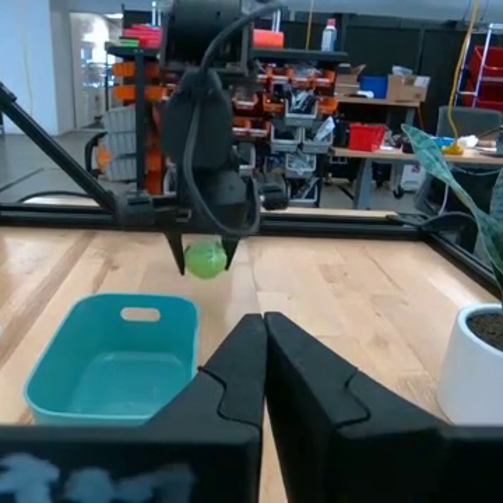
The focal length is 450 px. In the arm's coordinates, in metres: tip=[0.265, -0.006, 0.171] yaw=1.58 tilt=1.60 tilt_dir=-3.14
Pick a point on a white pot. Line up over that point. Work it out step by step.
White pot: pixel (499, 389)
Spot straight below the gripper: below the picture
Gap right in the picture ~ 0.190 m
Gap up in the picture ~ 0.167 m
Picture right, in the arm's axes = (cos(yaw), sin(yaw)) = (cos(1.58), sin(1.58)) = (-0.009, 1.000)
Picture up, in the arm's axes = (-sin(yaw), cos(yaw)) = (-1.000, -0.009)
Move = gap right * picture right + gap up * picture up = 0.190 * (-0.009, 1.000) + 0.167 * (-1.000, -0.009) = (-0.169, 0.188) m
Goal = tip + move = (0.265, -0.006) + (-0.169, 0.188) = (0.096, 0.182) m
Length of the move = sqrt((-0.169)**2 + 0.188**2) = 0.253 m
Lined up before moving (within 0.02 m)? 0.253 >= 0.02, so no
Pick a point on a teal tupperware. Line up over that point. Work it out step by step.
Teal tupperware: pixel (118, 362)
Spot straight below the gripper: below the picture
Gap right in the picture ~ -0.091 m
Gap up in the picture ~ 0.235 m
Picture right, in the arm's axes = (cos(yaw), sin(yaw)) = (cos(1.58), sin(1.58)) = (-0.009, 1.000)
Picture up, in the arm's axes = (-sin(yaw), cos(yaw)) = (-1.000, -0.009)
Move = gap right * picture right + gap up * picture up = -0.091 * (-0.009, 1.000) + 0.235 * (-1.000, -0.009) = (-0.234, -0.093) m
Goal = tip + move = (0.265, -0.006) + (-0.234, -0.093) = (0.031, -0.099) m
Length of the move = sqrt((-0.234)**2 + (-0.093)**2) = 0.252 m
Lined up before moving (within 0.02 m)? 0.252 >= 0.02, so no
